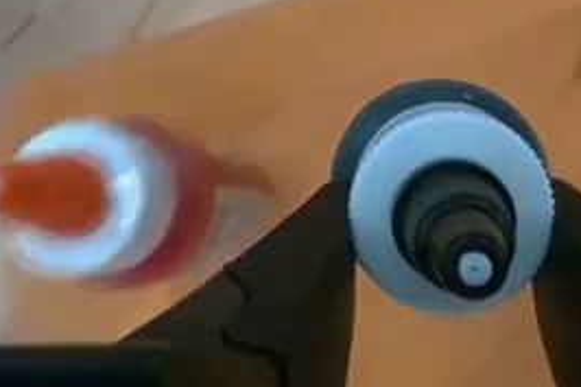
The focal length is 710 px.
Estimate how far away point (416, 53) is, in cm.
22.8
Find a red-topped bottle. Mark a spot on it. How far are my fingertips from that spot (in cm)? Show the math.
Where the fingertips would meet: pixel (450, 218), depth: about 11.0 cm
Red-topped bottle: pixel (86, 202), depth: about 11.9 cm
Forward = object depth - fingertip depth = 11.9 - 11.0 = 0.9 cm
Right of the fingertips: about -6.0 cm
Down from the fingertips: about -0.1 cm
Straight-line distance = sqrt(forward^2 + right^2 + down^2) = sqrt(0.9^2 + (-6.0)^2 + (-0.1)^2) = 6.1 cm
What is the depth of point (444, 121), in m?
0.093
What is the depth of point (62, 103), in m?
0.233
